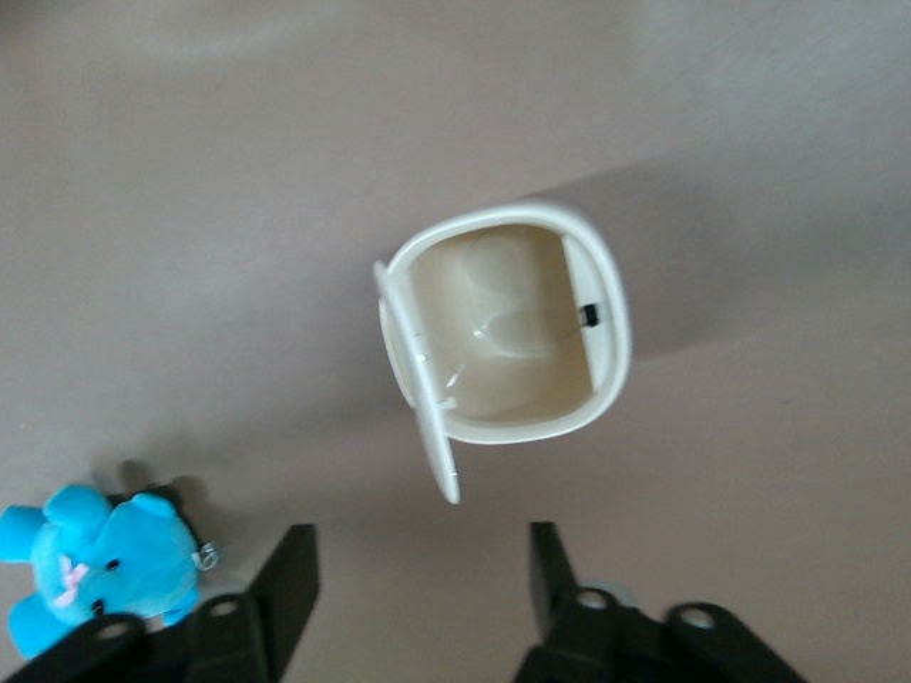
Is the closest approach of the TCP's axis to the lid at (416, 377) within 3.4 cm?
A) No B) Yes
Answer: B)
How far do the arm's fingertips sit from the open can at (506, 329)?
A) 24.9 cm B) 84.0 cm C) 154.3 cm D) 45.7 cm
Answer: A)
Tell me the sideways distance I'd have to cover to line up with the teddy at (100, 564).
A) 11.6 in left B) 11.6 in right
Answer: A)
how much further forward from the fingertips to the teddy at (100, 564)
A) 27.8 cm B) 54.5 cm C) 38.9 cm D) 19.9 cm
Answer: A)
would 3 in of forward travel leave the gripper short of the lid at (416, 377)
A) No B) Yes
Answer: B)
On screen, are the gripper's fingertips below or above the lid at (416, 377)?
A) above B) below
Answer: B)
